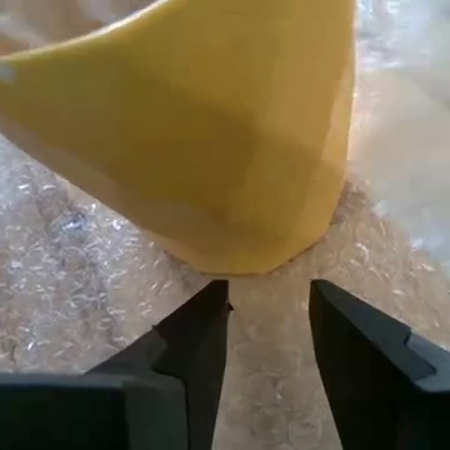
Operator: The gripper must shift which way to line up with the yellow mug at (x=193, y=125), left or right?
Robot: left
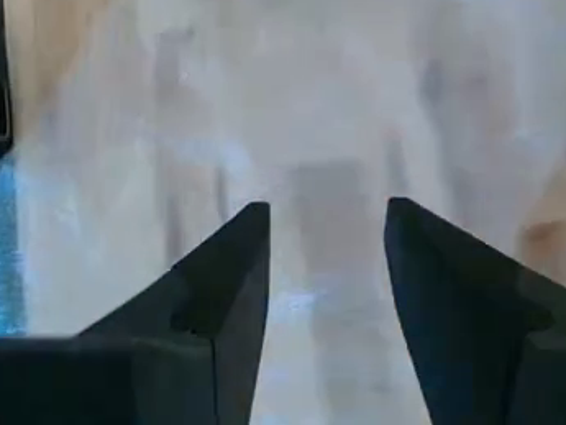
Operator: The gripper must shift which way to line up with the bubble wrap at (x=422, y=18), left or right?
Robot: right
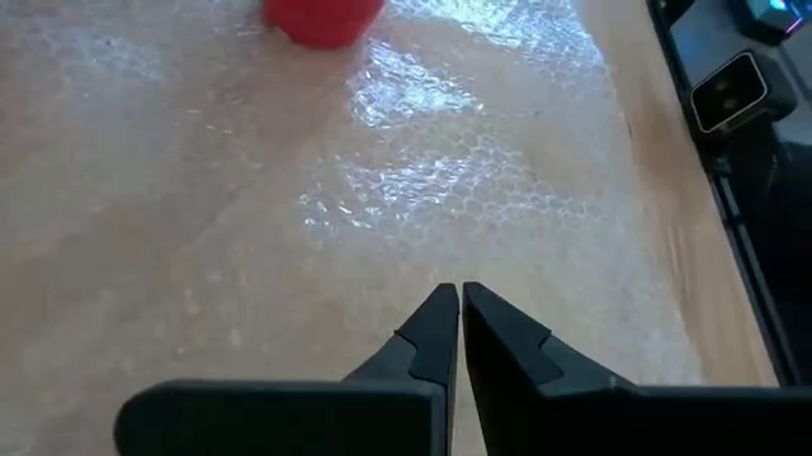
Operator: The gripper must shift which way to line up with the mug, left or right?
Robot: left
